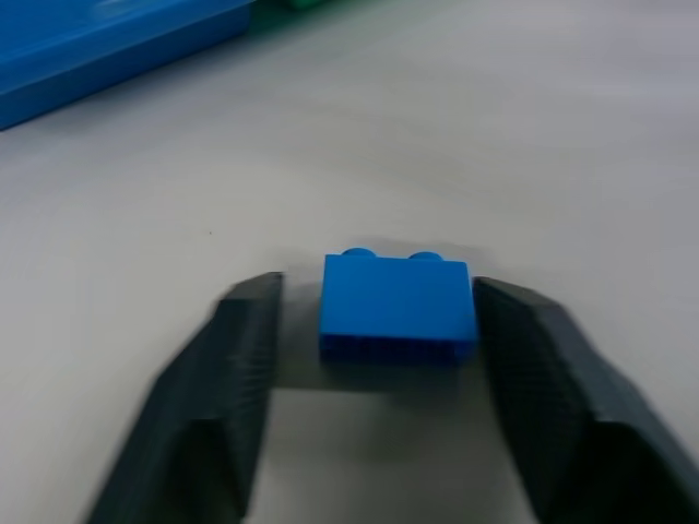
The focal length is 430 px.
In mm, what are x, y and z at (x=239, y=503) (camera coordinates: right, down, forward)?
(-17, 37, 66)

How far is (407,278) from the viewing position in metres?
0.09

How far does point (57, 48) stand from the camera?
0.384ft

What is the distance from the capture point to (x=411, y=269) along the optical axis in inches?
3.65

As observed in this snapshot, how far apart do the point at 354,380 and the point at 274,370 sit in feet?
0.06

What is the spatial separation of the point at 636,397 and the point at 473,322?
0.101 feet

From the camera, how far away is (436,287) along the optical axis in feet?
0.30

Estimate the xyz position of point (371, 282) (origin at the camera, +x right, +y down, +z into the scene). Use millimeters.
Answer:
(5, 4, 91)

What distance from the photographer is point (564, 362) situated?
0.07 metres

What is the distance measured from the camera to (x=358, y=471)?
0.262 ft

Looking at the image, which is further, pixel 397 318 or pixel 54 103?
pixel 54 103

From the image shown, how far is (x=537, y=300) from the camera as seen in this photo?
0.08 m

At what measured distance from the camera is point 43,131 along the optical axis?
0.449 ft

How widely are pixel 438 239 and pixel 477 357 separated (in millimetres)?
32

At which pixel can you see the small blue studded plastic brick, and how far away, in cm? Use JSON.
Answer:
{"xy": [399, 307], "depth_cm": 8.8}

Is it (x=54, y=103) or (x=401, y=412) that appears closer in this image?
(x=401, y=412)
